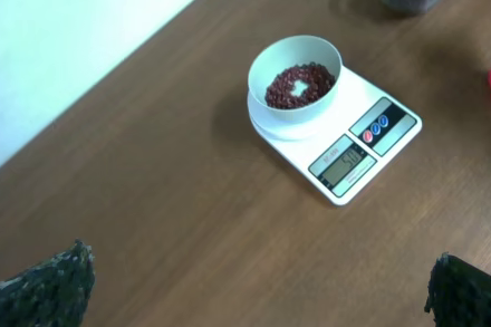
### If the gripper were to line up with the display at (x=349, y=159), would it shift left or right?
To line up with the display at (x=349, y=159), the gripper must shift right.

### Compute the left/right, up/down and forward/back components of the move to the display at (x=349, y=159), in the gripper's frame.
In the gripper's frame, the offset from the fingertips to the display at (x=349, y=159) is 0.102 m to the right, 0.142 m down and 0.323 m forward.

